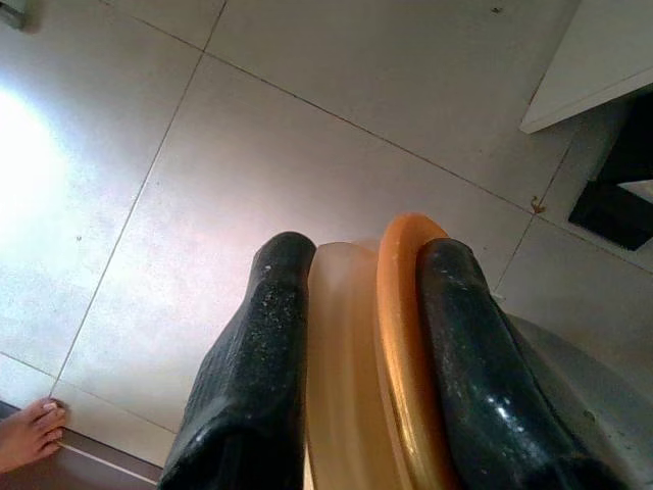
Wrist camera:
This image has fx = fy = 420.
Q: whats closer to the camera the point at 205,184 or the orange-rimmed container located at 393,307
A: the orange-rimmed container located at 393,307
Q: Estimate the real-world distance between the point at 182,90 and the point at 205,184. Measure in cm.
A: ~15.7 cm
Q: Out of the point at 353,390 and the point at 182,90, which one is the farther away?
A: the point at 182,90
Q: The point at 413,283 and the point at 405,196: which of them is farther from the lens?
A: the point at 405,196
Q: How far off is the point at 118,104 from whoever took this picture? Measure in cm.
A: ~69.0 cm
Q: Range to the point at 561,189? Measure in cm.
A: ~67.5 cm
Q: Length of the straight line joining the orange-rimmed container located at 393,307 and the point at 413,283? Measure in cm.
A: ~1.0 cm
